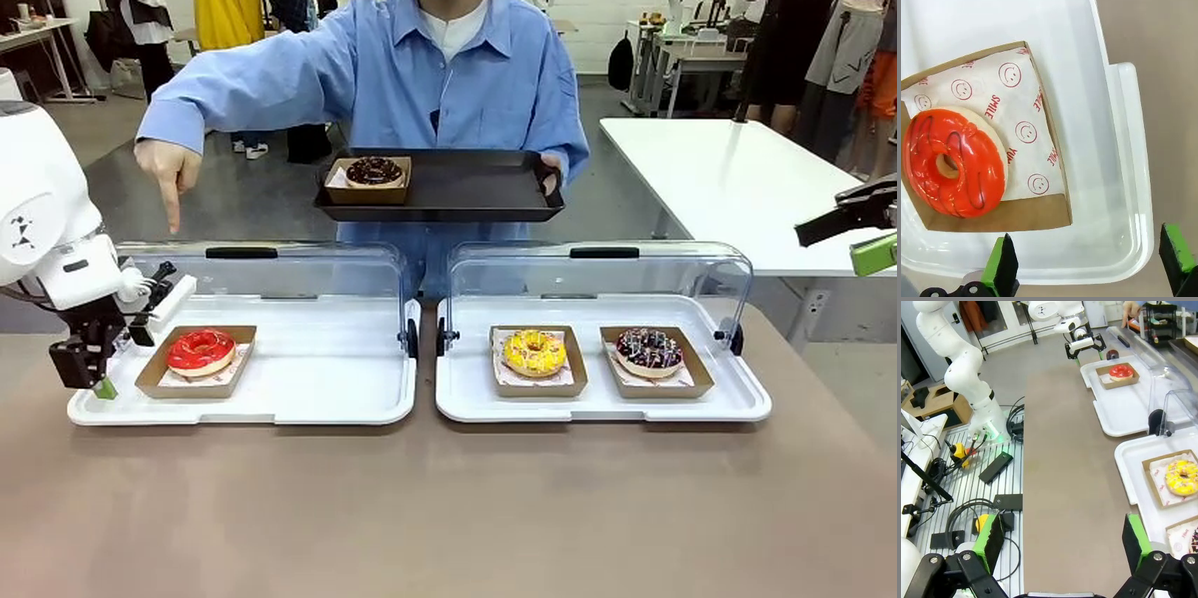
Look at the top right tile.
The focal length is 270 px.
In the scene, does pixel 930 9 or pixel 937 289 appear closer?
pixel 937 289

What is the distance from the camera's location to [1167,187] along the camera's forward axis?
0.659 ft

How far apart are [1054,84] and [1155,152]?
9.1 cm

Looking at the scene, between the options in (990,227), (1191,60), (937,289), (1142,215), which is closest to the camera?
(937,289)

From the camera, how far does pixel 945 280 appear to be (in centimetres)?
30.8

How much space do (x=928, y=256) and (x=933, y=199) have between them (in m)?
0.128

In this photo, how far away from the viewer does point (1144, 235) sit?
0.627ft

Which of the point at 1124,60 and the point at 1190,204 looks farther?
the point at 1190,204

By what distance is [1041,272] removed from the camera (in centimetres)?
22.9

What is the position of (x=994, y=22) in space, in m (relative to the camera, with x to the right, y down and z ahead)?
(-0.040, -0.091, 0.176)

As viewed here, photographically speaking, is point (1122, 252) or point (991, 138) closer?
point (991, 138)

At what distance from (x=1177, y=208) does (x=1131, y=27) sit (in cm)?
14.9

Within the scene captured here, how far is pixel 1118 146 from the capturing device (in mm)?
174

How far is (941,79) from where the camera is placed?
0.193m

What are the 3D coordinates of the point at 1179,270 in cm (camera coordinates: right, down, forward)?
(5.5, 5.1, 9.6)

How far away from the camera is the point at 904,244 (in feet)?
0.931

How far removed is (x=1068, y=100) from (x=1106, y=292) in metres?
0.212

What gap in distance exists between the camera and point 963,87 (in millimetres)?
198

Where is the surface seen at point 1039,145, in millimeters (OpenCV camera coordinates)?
(-8, -3, 200)

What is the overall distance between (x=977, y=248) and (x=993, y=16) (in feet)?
0.692

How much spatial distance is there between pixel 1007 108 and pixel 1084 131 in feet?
0.192

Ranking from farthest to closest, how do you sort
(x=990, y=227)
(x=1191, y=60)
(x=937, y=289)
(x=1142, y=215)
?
(x=990, y=227), (x=1142, y=215), (x=1191, y=60), (x=937, y=289)

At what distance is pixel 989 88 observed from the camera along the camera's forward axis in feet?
0.633
